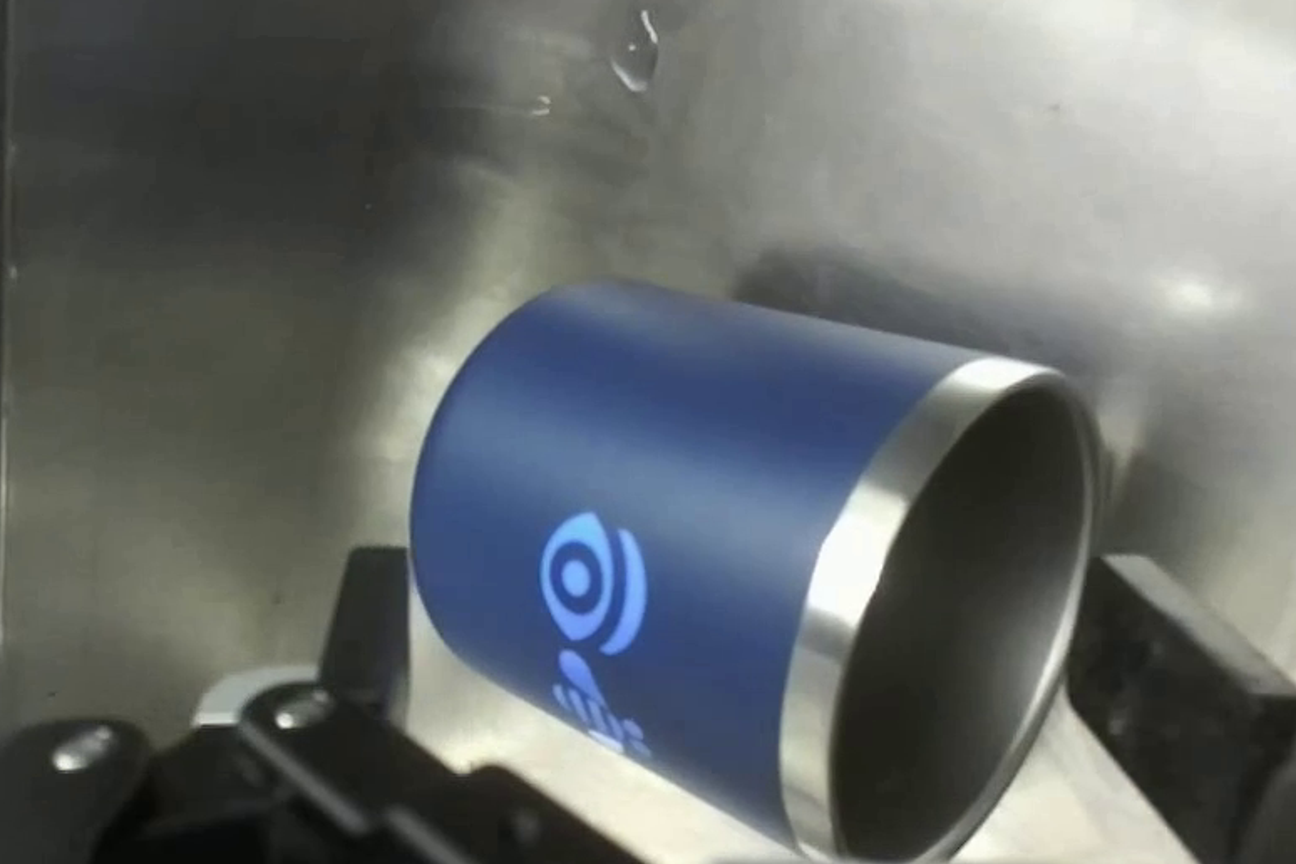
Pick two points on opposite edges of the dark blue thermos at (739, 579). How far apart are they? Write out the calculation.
Real span ≈ 9.1 cm
Edges: (695, 793), (795, 315)
Span in pixels = √((795 − 695)² + (793 − 315)²) = 488 px
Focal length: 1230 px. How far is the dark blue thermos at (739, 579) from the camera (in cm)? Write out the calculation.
Distance from the camera = focal length × real span / span in pixels = 1230 × 9.1 / 488 = 22.9 cm
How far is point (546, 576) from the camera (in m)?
0.24
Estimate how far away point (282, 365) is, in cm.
35.2
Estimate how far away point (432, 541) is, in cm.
26.5
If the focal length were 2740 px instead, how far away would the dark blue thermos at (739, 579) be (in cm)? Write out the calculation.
Distance from the camera = focal length × real span / span in pixels = 2740 × 9.1 / 488 = 51.1 cm
